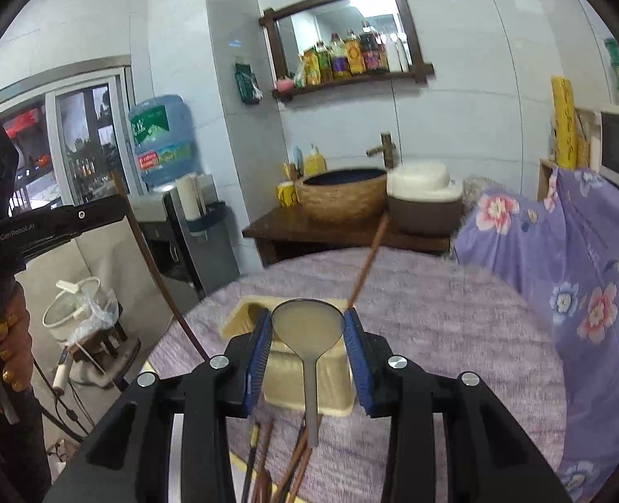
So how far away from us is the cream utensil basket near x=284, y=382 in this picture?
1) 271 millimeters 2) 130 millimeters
1
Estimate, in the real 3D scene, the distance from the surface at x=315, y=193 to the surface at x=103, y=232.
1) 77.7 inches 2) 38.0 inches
2
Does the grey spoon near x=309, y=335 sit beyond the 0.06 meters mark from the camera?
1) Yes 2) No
1
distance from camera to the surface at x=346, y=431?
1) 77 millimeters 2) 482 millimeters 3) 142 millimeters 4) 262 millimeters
4
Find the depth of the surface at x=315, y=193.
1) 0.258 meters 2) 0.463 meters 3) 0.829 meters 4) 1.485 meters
3
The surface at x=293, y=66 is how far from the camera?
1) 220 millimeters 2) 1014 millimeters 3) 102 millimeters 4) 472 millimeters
2
